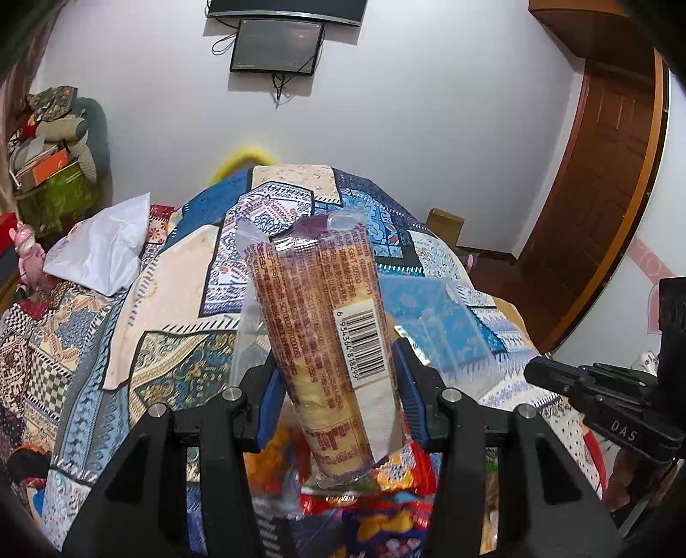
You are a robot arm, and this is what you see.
the spot at [140, 246] depth (from camera) (cm) = 61.3
camera range to the spot at [298, 191] (cm) = 53.3
sensor-to-spot at [257, 130] distance (cm) = 112.7
the spot at [412, 162]/the spot at [170, 159] closer to camera = spot at [170, 159]
farther target (the spot at [541, 182], the spot at [301, 314]) = spot at [541, 182]
measured distance the spot at [301, 314] to the spot at [140, 246] (cm) = 80.3
